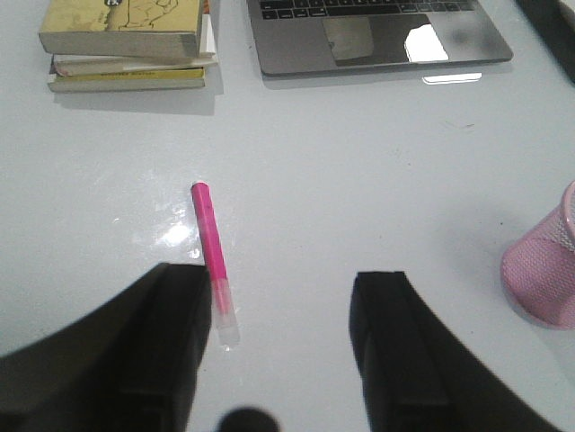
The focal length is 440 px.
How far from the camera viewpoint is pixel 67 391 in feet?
0.212

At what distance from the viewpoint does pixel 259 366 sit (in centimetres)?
32.3

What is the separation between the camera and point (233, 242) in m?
0.375

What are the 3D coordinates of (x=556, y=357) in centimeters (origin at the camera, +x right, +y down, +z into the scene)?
(20.9, 12.6, 34.6)

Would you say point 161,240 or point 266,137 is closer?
point 161,240

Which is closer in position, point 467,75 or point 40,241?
point 40,241

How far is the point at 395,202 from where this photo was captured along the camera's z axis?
411 mm

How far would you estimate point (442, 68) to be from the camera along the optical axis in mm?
517

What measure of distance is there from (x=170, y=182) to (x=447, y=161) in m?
0.271

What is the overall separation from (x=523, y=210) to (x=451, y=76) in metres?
0.181

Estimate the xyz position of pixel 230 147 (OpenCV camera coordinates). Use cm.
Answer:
(-5.7, -4.8, 43.1)

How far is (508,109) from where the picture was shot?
490 mm

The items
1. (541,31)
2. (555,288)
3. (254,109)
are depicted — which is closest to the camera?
(555,288)

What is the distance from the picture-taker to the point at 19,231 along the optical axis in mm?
366

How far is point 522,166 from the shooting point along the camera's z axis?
1.468ft

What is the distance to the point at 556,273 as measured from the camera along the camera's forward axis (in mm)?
320

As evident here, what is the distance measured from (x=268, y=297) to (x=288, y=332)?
32 millimetres

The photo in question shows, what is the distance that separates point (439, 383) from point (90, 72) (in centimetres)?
45.6

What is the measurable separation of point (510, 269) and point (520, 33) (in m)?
0.351

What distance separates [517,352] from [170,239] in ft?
0.956

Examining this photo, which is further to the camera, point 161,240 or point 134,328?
point 161,240

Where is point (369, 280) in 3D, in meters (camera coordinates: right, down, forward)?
(0.020, 0.021, 0.109)

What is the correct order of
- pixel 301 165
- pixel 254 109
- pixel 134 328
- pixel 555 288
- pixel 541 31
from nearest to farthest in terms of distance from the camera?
pixel 134 328, pixel 555 288, pixel 301 165, pixel 254 109, pixel 541 31
